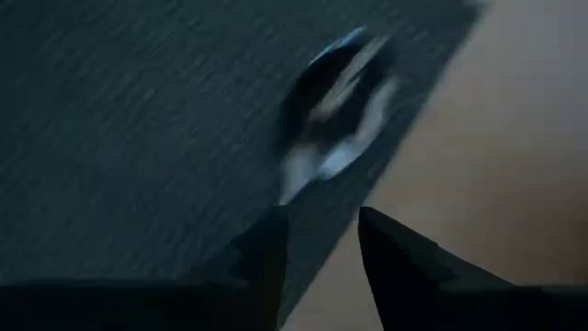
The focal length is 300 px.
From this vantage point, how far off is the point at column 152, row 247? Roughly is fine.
Somewhere near 13 cm.
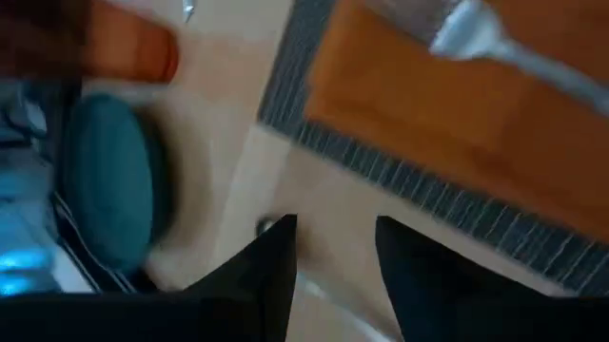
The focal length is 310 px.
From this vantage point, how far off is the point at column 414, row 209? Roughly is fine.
Somewhere near 19 cm.
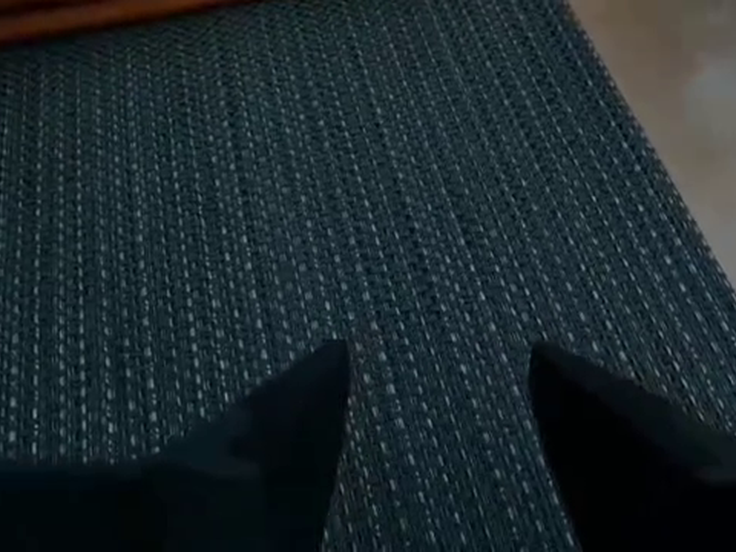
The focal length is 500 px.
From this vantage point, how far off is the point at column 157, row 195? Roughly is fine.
Somewhere near 17 cm.
